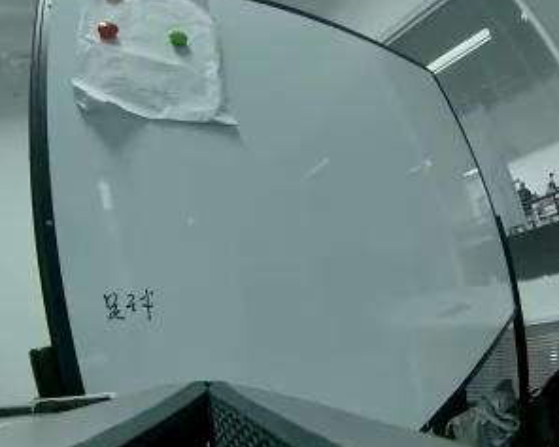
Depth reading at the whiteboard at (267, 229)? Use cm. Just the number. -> 35.6
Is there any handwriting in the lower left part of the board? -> Yes, there is.
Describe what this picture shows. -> A large dark-framed whiteboard stands in an indoor space, with a wrinkled white sheet held up by red and green magnets near the top and a couple of handwritten Chinese characters lower down.
